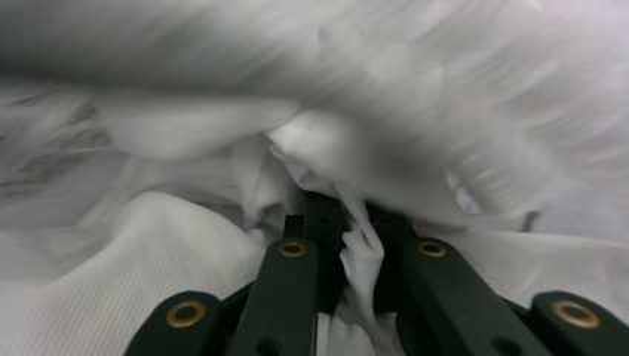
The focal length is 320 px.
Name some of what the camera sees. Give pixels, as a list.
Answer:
- white garment (221, 245)

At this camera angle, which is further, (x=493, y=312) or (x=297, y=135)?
(x=297, y=135)

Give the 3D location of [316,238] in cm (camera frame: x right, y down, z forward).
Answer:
(0.1, 1.5, 8.2)

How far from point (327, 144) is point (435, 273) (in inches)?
1.81

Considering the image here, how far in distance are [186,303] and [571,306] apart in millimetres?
69

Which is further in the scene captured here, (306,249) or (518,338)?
(306,249)

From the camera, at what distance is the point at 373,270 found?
0.080 meters

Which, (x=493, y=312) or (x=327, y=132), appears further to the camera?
(x=327, y=132)

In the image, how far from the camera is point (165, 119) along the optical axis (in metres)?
0.097

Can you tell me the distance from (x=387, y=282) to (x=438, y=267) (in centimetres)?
1.9

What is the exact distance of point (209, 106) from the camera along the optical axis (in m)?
0.096

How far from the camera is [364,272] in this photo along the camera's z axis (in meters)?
0.081

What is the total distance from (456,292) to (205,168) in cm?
9.6

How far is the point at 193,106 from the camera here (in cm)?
9.7

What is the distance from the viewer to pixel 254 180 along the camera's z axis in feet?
0.363

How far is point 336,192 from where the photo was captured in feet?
0.314

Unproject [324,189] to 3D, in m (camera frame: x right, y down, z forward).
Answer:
(0.003, 0.003, 0.096)

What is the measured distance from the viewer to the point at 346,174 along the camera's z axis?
0.307ft
